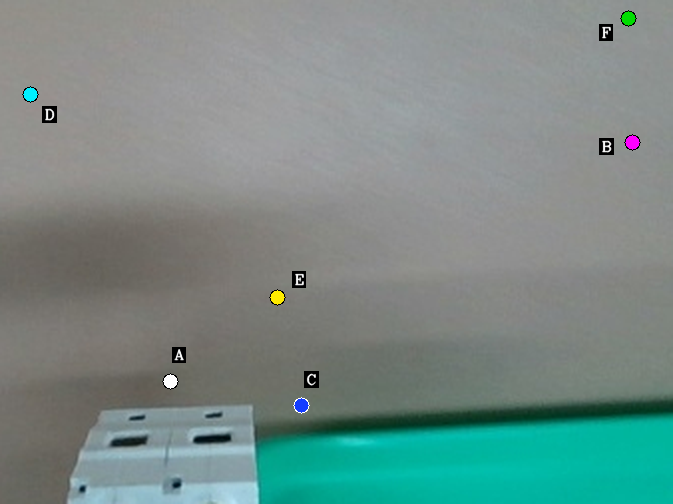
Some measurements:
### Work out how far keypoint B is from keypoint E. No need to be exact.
~122 mm.

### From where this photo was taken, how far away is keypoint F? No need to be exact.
~259 mm.

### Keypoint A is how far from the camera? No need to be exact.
~247 mm.

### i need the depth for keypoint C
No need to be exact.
~254 mm.

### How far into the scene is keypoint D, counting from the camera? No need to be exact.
~233 mm.

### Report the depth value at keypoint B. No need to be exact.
~263 mm.

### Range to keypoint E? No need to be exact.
~250 mm.

